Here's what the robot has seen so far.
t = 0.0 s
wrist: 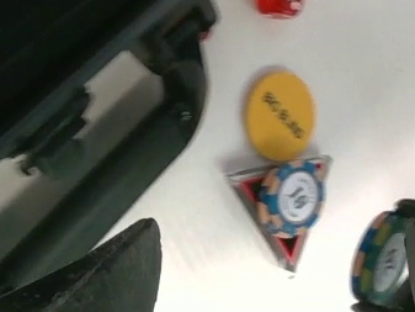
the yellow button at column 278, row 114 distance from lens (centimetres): 28.3
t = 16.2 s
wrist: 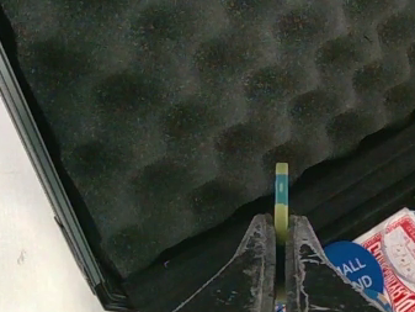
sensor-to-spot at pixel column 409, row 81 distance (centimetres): 33.7
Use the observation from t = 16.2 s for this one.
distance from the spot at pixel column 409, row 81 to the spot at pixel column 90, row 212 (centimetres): 21.8
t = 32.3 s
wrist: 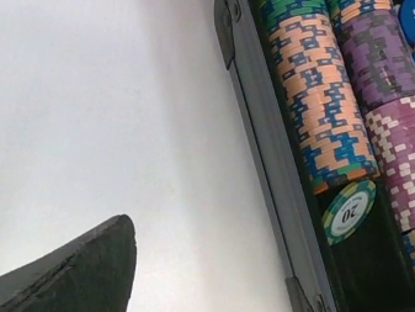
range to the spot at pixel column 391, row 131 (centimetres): 27.1
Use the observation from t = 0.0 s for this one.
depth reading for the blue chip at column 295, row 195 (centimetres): 27.7
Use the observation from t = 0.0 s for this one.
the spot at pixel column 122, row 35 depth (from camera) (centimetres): 18.2
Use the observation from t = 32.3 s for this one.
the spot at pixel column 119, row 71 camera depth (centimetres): 29.6
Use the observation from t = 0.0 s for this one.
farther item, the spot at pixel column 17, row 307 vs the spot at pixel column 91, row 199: spot at pixel column 91, row 199
